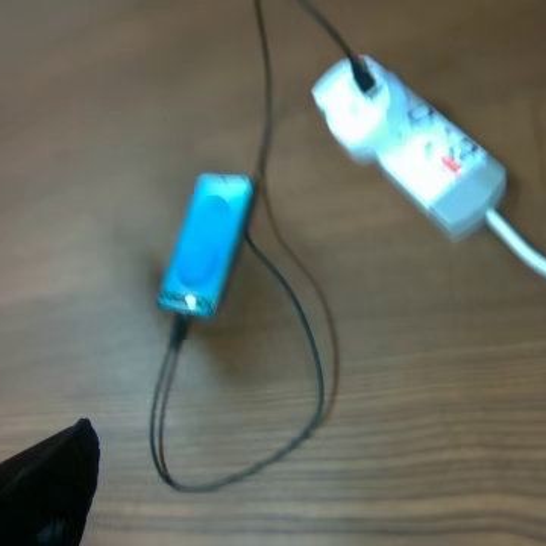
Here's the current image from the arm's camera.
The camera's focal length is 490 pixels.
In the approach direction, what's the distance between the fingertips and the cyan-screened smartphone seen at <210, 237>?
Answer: 38.6 cm.
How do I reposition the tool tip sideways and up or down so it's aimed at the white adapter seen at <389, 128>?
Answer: 4.3 cm to the right / 0.8 cm up.
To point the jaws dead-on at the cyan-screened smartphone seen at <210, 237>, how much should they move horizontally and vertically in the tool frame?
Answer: 12.7 cm to the left / 10.1 cm down.
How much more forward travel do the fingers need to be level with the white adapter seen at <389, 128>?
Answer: 36.1 cm.
